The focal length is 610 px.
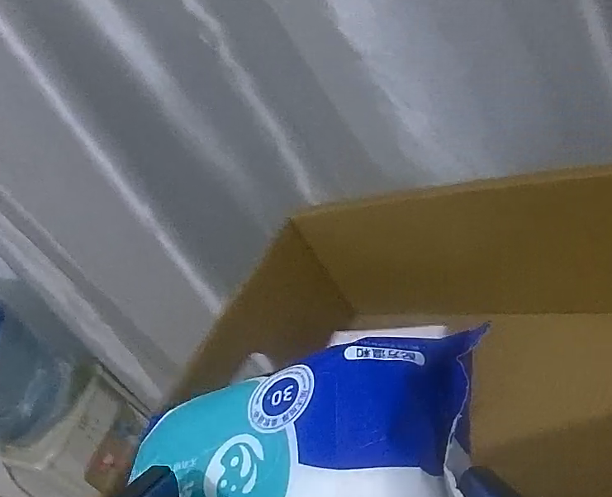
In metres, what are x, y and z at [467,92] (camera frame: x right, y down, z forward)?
(0.121, -0.121, 0.453)

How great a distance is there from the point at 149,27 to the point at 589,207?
446mm

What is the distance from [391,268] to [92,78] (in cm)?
37.9

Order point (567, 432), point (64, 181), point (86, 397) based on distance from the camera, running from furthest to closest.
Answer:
point (86, 397) > point (64, 181) > point (567, 432)

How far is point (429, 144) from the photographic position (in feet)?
1.65

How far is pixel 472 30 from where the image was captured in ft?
1.37

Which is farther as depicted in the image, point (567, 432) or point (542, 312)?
point (542, 312)

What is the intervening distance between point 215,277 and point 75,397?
2.148 feet

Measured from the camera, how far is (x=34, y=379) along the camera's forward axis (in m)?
1.13

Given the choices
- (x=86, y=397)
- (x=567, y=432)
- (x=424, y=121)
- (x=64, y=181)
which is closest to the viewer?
(x=567, y=432)

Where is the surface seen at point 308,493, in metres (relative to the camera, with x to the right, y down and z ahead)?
(0.000, 0.050, 0.120)

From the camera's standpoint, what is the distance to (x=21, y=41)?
56.4 centimetres

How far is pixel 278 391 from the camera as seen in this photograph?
146 millimetres

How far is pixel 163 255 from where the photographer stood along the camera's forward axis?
0.71m

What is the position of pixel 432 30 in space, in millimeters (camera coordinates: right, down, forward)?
(91, -163, 433)

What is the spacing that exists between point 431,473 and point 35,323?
1.24 metres

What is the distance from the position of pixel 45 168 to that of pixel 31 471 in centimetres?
84.2

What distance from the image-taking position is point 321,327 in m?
0.49

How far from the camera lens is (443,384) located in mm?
140

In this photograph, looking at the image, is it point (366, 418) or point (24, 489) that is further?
point (24, 489)

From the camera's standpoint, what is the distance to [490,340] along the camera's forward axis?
42.2cm

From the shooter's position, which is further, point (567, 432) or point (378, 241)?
point (378, 241)

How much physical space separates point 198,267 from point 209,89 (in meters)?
0.21
